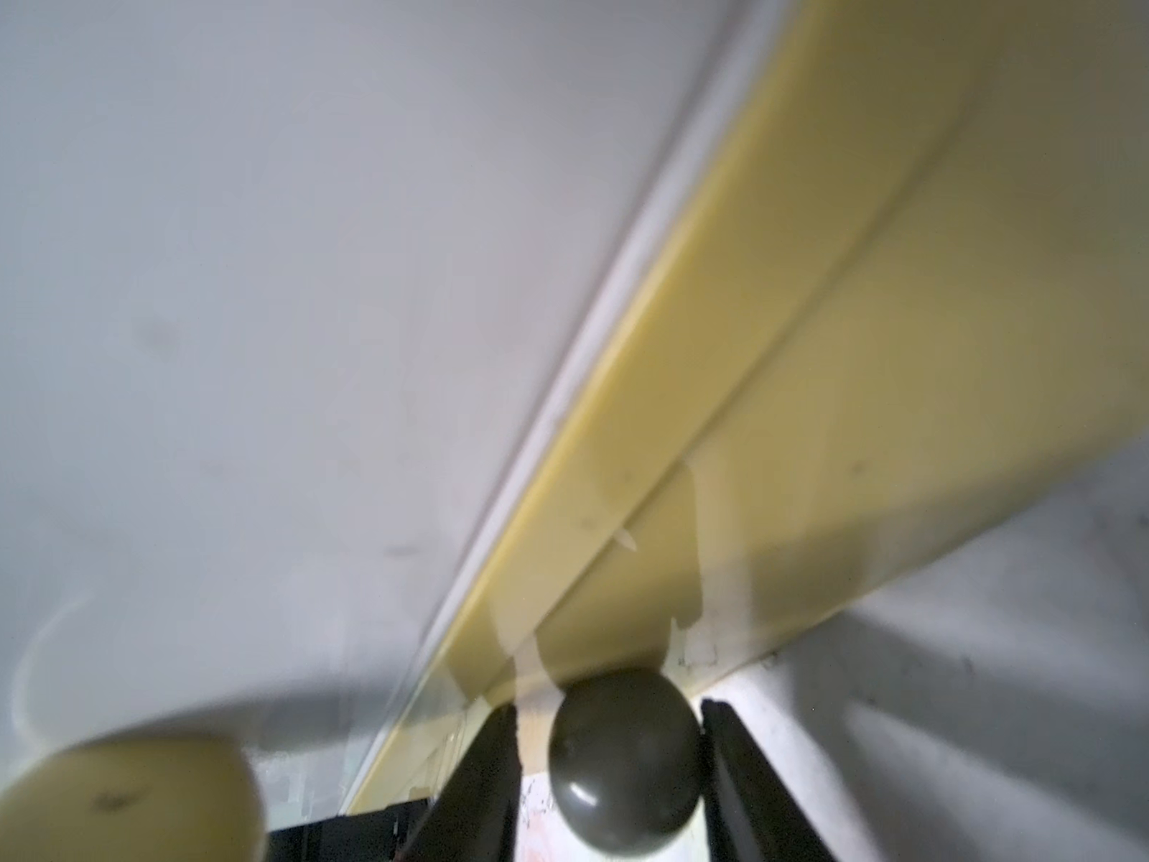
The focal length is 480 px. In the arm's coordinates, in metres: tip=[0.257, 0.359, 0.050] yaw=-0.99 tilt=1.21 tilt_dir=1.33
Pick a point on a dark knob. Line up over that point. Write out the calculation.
Dark knob: pixel (620, 770)
Spot straight below the gripper: (599, 722)
Offset right in the image ≈ 0.016 m
Offset up in the image ≈ -0.002 m
Image right, in the arm's axes = (cos(yaw), sin(yaw)) = (cos(-0.99), sin(-0.99)) = (0.549, -0.836)
Image up, in the arm's axes = (-sin(yaw), cos(yaw)) = (0.836, 0.549)
Move = offset right × image right + offset up × image up = 0.016 × (0.549, -0.836) + (-0.002) × (0.836, 0.549) = (0.007, -0.014) m
Goal = tip + move = (0.257, 0.359) + (0.007, -0.014) = (0.264, 0.345) m
Length of the move = √(0.007² + (-0.014)²) = 0.016 m
Lined up to begin with (within 0.02 m)? 0.016 < 0.02, so yes
